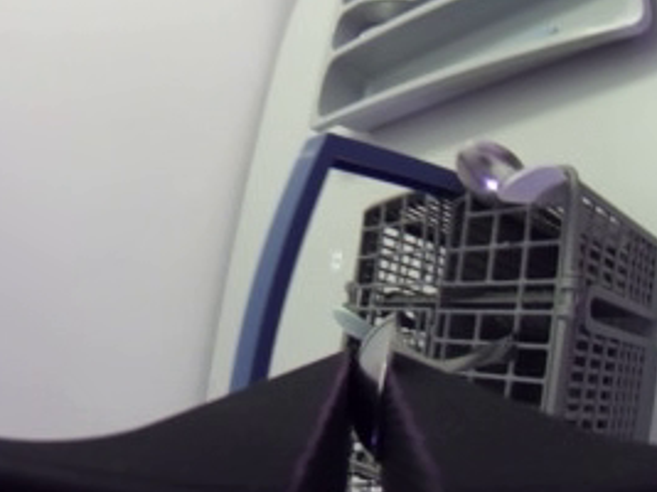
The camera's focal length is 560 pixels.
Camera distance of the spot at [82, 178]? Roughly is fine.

69 centimetres

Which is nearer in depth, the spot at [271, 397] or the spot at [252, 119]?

the spot at [271, 397]

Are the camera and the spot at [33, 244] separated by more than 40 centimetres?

yes

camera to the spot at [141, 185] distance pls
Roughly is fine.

74 centimetres

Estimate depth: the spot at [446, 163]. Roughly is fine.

47 centimetres

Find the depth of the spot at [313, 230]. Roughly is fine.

62 centimetres

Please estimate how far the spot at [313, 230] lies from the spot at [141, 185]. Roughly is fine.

28 centimetres

